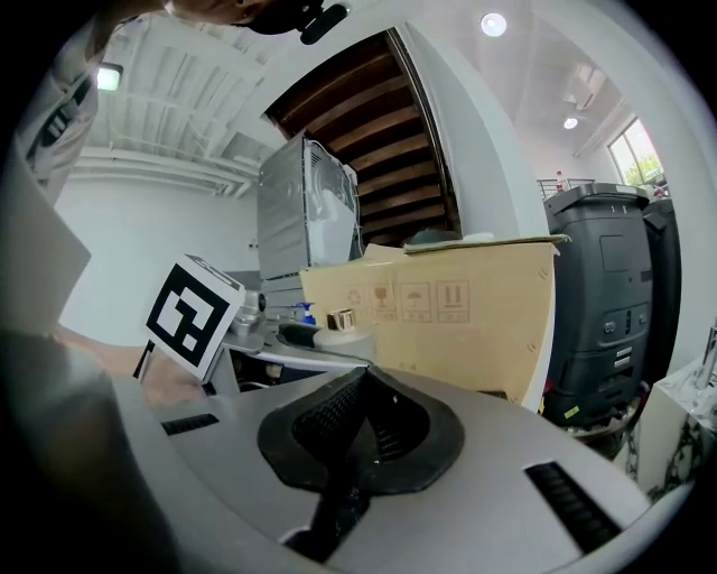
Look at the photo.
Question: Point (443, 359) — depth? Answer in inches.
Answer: Somewhere near 10.7 in.

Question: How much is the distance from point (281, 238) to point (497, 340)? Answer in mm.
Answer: Approximately 976 mm.

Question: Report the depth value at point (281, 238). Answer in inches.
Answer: Somewhere near 33.6 in.

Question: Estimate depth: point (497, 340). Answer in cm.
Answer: Roughly 22.2 cm from the viewpoint.

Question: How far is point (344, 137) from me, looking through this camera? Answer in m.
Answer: It's roughly 1.322 m from the lens.

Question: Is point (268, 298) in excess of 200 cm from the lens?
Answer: No.

